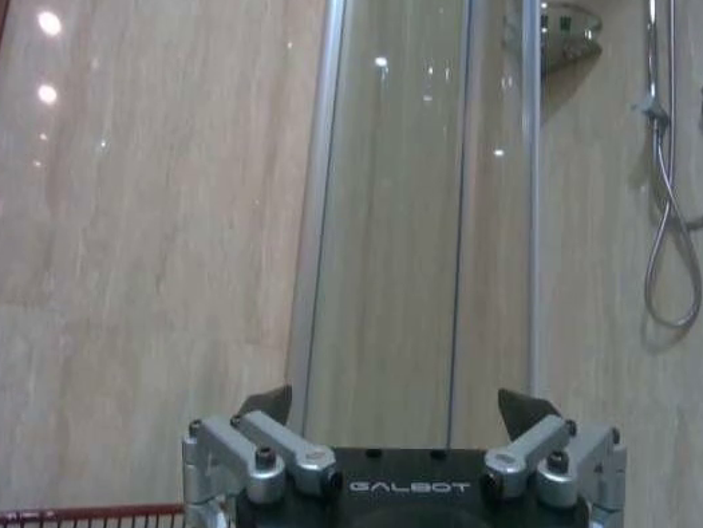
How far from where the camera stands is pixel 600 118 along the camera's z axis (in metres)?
1.252

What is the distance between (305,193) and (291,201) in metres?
0.035

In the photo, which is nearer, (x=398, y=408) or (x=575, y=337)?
(x=398, y=408)

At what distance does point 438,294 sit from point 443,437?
14.2 centimetres

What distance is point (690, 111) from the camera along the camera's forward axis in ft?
3.485

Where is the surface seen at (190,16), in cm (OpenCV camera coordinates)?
(-27.1, -31.4, 74.6)

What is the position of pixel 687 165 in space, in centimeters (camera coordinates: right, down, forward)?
(84.7, -18.6, 104.7)

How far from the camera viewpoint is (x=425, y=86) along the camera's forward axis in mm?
699

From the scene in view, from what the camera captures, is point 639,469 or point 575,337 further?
point 575,337

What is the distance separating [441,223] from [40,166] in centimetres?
56.6

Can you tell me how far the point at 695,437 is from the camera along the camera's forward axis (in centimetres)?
94.2

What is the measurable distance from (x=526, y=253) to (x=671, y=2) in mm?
1050

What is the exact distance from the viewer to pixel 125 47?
2.273 ft

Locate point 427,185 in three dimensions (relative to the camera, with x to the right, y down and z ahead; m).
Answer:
(0.116, -0.089, 0.654)

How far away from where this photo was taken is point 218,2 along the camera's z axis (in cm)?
77.2

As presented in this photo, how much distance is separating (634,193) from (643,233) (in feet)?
0.298

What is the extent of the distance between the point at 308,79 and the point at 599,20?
1017 millimetres

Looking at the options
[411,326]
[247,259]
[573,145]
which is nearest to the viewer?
[411,326]

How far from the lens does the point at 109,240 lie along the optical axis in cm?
66.6

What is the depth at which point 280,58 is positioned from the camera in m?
0.825

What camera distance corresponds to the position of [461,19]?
652 mm

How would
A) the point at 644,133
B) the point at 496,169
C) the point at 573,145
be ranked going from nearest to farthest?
1. the point at 496,169
2. the point at 644,133
3. the point at 573,145

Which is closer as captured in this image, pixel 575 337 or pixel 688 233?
pixel 688 233
